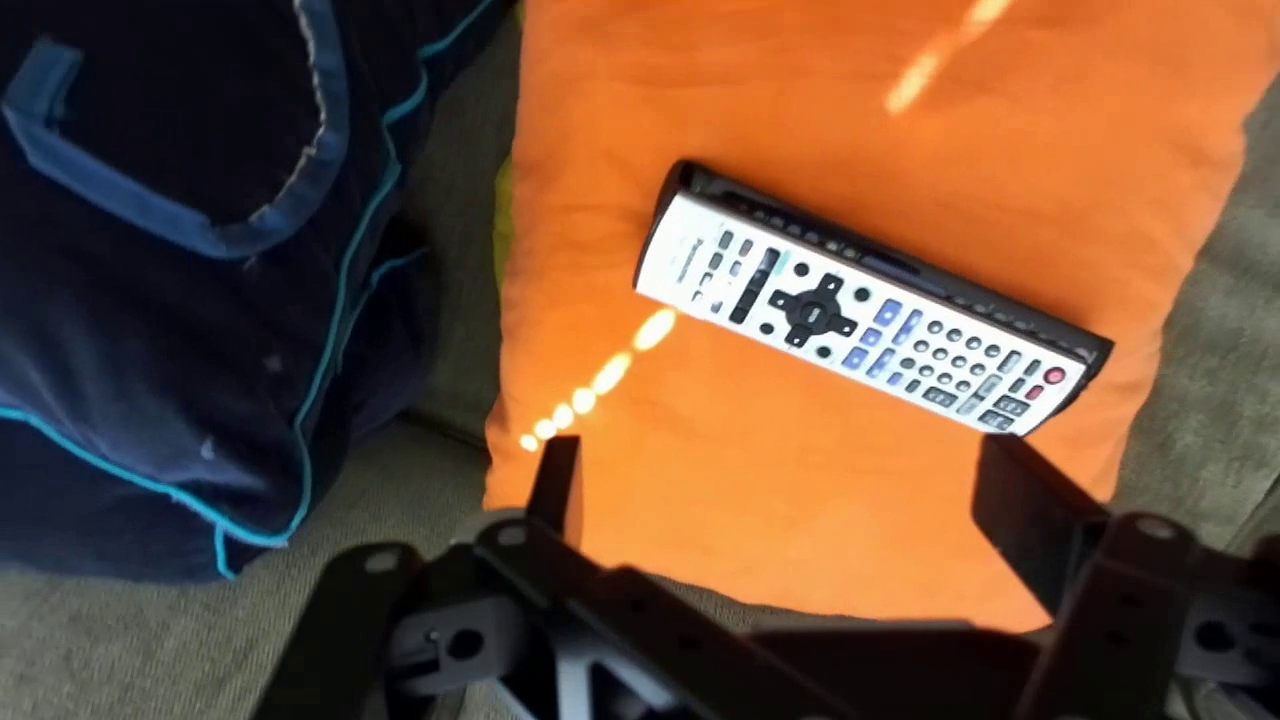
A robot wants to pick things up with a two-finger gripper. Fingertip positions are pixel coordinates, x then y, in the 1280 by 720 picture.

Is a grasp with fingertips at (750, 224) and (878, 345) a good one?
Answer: No

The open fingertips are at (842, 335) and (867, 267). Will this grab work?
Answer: No

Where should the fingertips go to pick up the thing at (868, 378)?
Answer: [[820, 379], [904, 223]]

